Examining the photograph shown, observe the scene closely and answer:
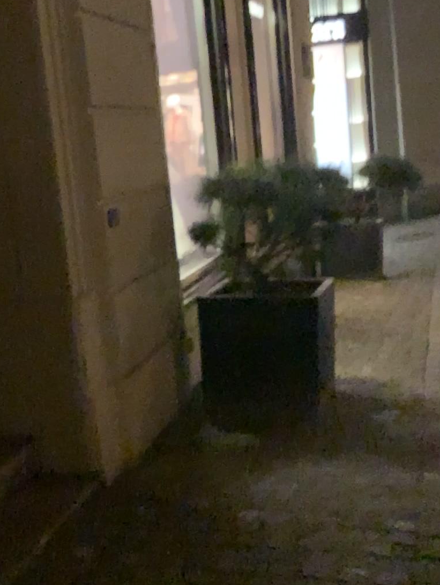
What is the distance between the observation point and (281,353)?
15.1 ft

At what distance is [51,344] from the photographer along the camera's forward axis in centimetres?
371

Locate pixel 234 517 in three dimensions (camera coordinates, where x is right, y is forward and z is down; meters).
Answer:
(0.05, 3.31, 0.80)

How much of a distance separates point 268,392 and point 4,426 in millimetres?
1455

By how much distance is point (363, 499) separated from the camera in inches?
134

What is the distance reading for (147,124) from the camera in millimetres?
4632

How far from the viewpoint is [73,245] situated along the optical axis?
3725 mm

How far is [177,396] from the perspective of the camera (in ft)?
15.4

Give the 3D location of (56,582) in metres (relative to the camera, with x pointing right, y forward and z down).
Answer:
(-0.51, 2.83, 0.90)

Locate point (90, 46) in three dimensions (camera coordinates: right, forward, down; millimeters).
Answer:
(-546, 3905, -1044)

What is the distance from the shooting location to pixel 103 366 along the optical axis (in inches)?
150

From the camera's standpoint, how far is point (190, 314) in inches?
185

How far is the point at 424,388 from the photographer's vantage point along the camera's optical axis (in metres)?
4.81
